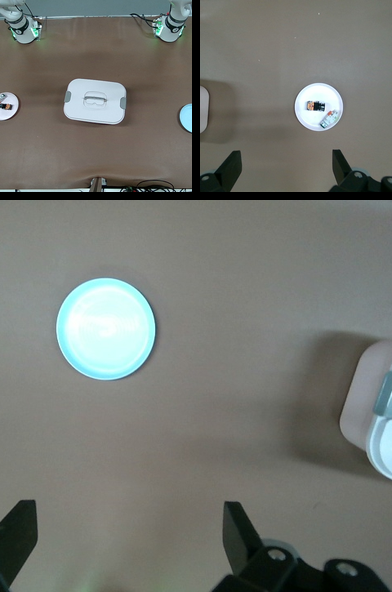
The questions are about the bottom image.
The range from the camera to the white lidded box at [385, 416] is 44.0cm.
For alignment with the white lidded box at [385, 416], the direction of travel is right.
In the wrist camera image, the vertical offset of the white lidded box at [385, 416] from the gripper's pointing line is 1.4cm up.
